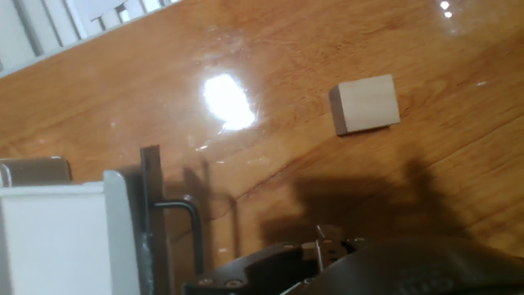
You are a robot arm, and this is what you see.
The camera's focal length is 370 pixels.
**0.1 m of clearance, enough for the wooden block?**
Yes.

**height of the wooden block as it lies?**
It's 0.050 m tall.

